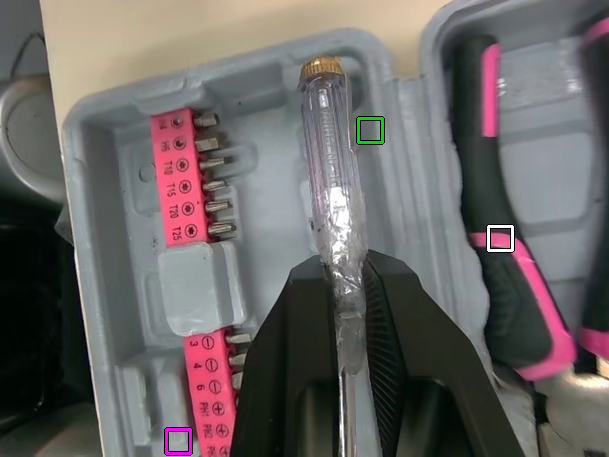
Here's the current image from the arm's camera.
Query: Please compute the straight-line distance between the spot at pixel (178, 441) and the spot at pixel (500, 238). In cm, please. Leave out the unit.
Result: 13.3
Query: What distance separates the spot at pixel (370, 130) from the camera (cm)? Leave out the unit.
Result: 11.9
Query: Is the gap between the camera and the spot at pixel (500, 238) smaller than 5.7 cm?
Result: no
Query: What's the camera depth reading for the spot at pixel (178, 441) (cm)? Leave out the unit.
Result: 13.9
